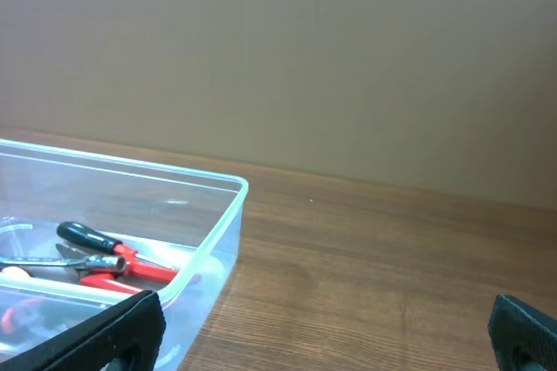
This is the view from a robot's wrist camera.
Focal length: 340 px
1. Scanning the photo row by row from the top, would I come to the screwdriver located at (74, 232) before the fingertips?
yes
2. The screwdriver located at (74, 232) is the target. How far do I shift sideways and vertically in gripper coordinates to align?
left by 11.1 inches, down by 5.1 inches
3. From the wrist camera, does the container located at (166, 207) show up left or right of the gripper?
left
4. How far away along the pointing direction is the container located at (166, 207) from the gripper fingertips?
10.4 inches
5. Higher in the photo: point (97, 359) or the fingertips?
the fingertips
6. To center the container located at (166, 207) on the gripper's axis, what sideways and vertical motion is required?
left by 7.2 inches, down by 4.3 inches
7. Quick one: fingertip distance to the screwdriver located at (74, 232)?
15.6 inches
